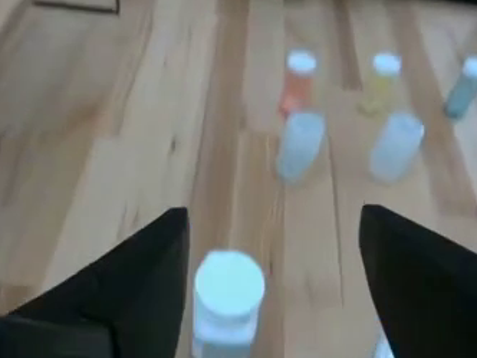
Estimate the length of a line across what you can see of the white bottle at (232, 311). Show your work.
Actual span ≈ 3.5 cm
Endpoints: (194, 310), (258, 312)
Apparent span = √((258 − 194)² + (312 − 310)²) = 64 px
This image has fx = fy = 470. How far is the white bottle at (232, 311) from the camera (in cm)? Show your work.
Distance = focal length × actual span ÷ apparent span = 470 × 3.5 ÷ 64 = 25.7 cm
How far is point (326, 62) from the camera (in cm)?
53.9
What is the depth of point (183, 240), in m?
0.09
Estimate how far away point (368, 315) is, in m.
0.34
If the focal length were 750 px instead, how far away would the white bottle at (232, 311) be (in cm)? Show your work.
Distance = focal length × actual span ÷ apparent span = 750 × 3.5 ÷ 64 = 41.0 cm
